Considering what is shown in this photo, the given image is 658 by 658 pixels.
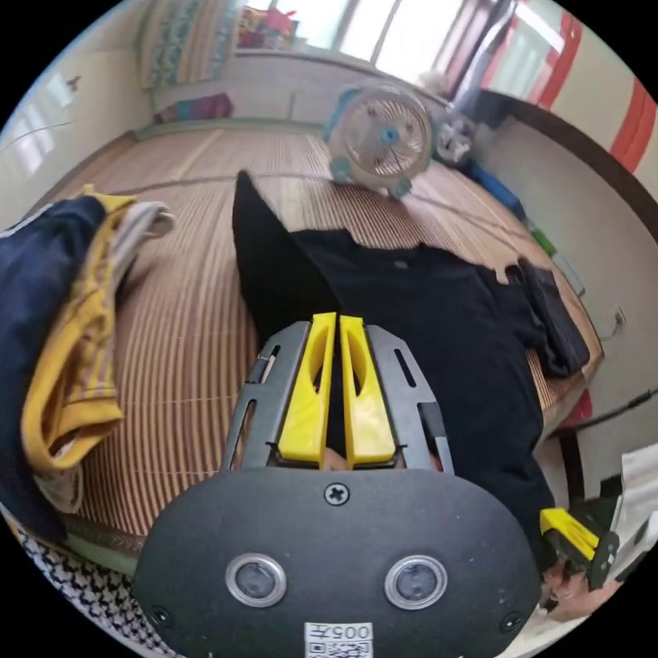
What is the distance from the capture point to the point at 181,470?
0.18 meters

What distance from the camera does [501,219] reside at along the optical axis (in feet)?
2.86

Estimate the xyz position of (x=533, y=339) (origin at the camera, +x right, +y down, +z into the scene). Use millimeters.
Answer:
(487, 24, 377)

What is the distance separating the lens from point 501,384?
1.043 feet

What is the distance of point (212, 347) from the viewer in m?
0.25

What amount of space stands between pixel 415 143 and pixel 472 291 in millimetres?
469

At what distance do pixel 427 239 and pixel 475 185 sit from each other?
126.7 centimetres

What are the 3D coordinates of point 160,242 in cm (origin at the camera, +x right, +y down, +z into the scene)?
(-32.3, -16.4, 32.6)

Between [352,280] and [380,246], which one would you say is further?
[380,246]

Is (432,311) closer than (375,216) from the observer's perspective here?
Yes

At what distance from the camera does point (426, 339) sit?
0.33 meters

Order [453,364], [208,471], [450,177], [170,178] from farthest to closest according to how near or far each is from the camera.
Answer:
[450,177] → [170,178] → [453,364] → [208,471]

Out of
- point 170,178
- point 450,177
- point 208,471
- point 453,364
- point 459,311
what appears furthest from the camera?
point 450,177

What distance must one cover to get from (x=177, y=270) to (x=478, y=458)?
56.2 cm

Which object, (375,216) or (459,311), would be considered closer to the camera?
(459,311)

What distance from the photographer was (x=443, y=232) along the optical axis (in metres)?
0.56

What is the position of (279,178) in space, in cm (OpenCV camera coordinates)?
(-14.3, -41.8, 51.7)

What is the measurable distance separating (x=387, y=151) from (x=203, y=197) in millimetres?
514

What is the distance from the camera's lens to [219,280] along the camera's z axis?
30.4 cm

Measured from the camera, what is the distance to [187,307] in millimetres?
274

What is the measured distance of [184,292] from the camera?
0.931ft

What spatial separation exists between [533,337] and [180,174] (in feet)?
3.53

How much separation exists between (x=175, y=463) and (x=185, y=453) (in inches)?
0.75
